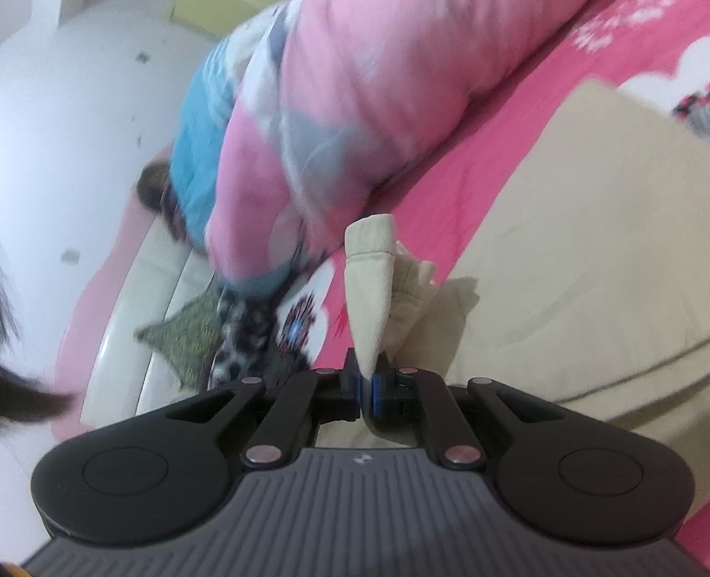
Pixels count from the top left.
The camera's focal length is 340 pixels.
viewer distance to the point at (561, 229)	8.0 inches
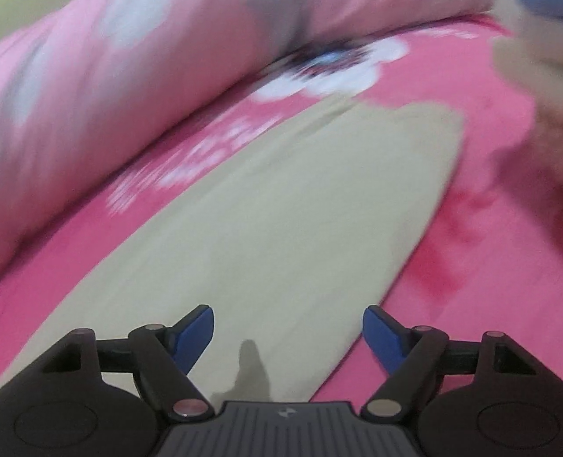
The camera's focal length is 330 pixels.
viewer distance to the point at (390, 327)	4.2 inches
